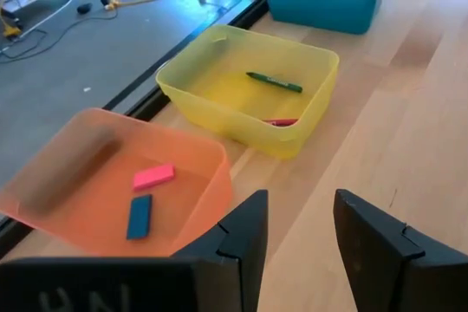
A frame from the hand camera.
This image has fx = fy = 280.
> Please say which is farther from the gripper's fingertips: the blue eraser @ (139, 216) or the green crayon.
the green crayon
> Of the orange bin @ (82, 187) and the pink eraser @ (153, 177), which is farther away from the fingertips on the gripper?
the orange bin
